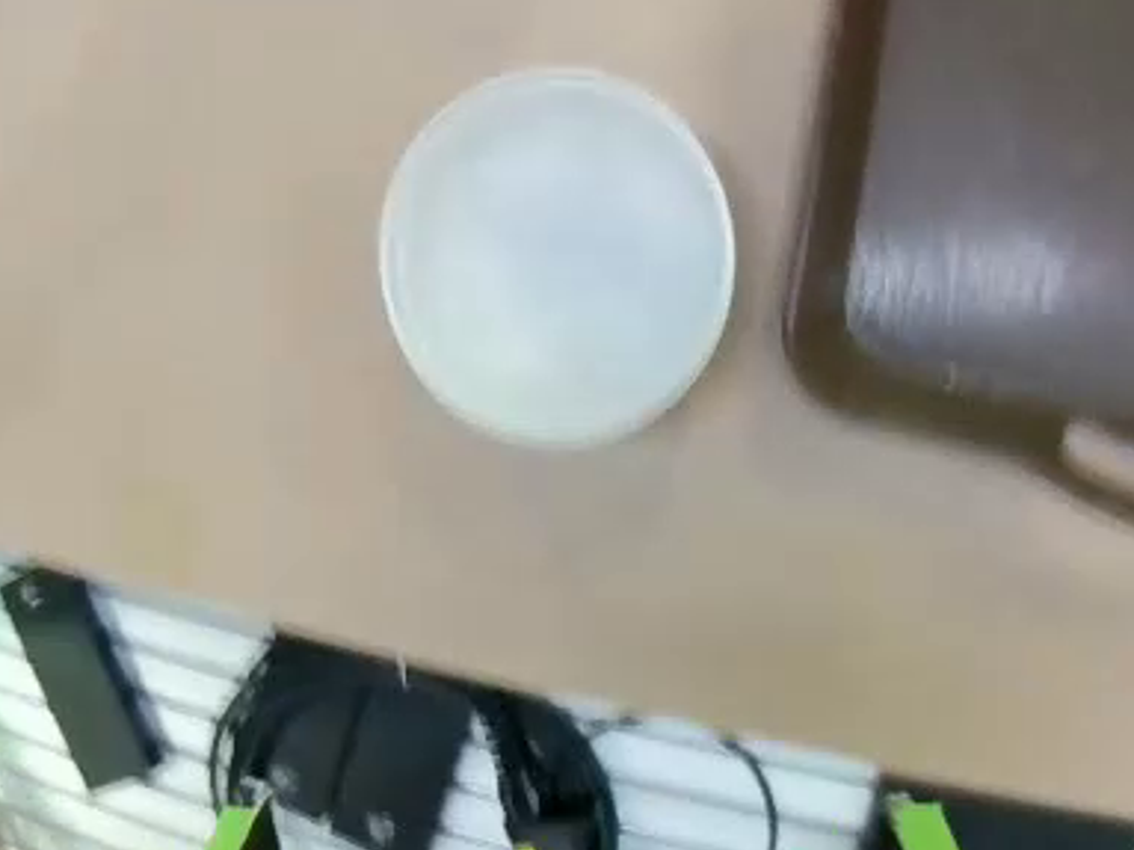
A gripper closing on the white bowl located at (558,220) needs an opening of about 11.3 cm.
